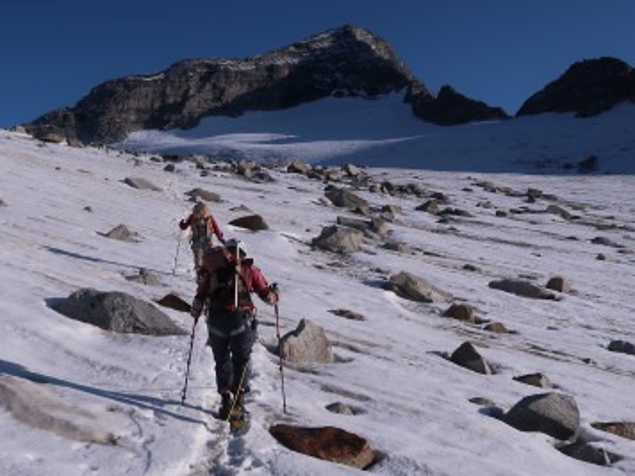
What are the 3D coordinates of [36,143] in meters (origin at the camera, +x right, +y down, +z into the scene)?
(-16.54, -5.60, 36.16)

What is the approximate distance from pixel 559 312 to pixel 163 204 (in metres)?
13.1

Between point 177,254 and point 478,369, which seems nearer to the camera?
point 478,369

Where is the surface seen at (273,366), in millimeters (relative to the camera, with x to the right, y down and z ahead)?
(-524, 1510, 7504)

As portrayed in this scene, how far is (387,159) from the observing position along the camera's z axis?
75549mm

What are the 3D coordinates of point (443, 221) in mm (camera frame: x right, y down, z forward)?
(4953, -623, 26934)

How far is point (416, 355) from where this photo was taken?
9.15 meters

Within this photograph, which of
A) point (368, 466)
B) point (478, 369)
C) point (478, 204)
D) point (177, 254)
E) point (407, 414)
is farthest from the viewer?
point (478, 204)

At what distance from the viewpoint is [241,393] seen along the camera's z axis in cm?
581

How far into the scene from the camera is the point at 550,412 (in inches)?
275

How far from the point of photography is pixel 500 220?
1177 inches

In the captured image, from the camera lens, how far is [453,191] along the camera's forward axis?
42.0 metres

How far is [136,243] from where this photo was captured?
14.1m

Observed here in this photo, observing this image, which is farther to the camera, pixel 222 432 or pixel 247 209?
pixel 247 209

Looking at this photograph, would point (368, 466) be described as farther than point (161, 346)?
No

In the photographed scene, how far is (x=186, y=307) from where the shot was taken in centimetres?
944

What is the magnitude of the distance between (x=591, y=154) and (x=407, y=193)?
45468 millimetres

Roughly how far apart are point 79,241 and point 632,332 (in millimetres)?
10921

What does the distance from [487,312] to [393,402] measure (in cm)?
640

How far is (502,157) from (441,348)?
6701cm

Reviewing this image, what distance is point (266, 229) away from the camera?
59.8ft

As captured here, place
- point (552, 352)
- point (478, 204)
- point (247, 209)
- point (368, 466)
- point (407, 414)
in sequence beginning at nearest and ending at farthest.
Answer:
point (368, 466) < point (407, 414) < point (552, 352) < point (247, 209) < point (478, 204)

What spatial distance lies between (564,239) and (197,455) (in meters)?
23.4
